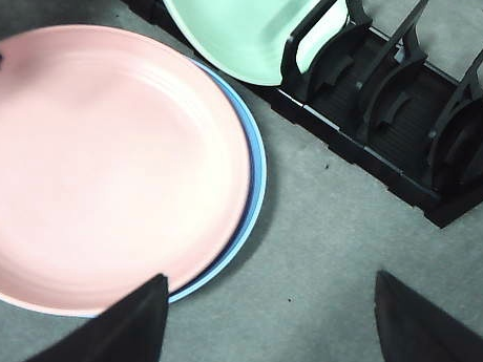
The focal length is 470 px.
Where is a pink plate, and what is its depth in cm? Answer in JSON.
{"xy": [90, 168], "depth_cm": 33.4}
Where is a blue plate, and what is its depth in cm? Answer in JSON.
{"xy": [258, 165], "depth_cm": 33.3}
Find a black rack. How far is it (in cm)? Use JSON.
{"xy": [394, 108], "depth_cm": 38.0}
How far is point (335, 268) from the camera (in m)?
0.336
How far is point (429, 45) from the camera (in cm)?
43.2
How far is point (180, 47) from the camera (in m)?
0.393
